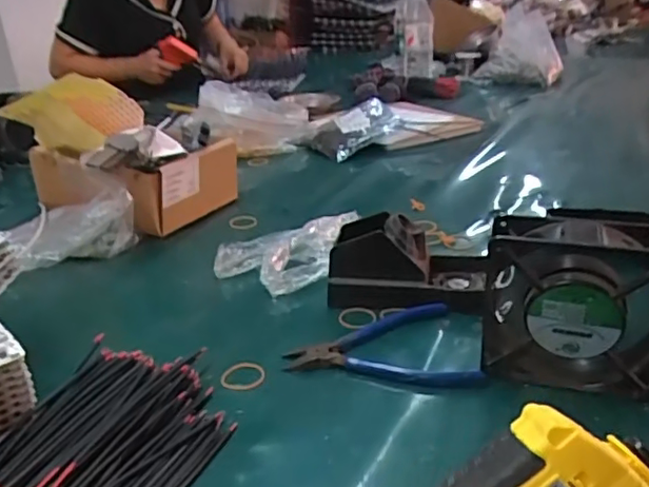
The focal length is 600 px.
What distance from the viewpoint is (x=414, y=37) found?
4.622ft

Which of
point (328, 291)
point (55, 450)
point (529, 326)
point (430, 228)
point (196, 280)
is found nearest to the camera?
point (55, 450)

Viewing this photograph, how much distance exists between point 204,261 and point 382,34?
1.908 m

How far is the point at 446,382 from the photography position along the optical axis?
44.7cm

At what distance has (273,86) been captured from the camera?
1.824 metres

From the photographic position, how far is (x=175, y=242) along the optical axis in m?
0.725

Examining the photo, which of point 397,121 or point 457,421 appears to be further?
point 397,121

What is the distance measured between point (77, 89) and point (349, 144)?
1.541 ft

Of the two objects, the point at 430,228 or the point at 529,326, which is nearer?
the point at 529,326

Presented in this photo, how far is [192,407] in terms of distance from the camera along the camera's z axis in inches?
17.29

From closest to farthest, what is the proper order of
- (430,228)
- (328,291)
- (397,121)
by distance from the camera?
(328,291) < (430,228) < (397,121)

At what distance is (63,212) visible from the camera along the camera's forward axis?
71.0cm

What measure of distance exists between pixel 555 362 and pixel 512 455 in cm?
26.4

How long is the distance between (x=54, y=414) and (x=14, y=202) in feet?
2.178

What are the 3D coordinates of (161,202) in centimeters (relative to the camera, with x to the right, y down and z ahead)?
(-19.3, -4.8, 71.7)

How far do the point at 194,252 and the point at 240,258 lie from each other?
0.080 m

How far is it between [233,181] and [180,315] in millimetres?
291

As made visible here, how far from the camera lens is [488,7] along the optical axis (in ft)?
5.471

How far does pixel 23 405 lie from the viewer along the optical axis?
423 millimetres

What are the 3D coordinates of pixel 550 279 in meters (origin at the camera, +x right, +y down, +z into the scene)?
(0.152, 0.025, 0.407)

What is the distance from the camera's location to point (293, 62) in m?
1.858

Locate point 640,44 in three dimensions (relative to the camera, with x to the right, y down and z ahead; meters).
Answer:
(1.177, -0.741, 2.253)

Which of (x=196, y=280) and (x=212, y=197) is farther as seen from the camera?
(x=212, y=197)
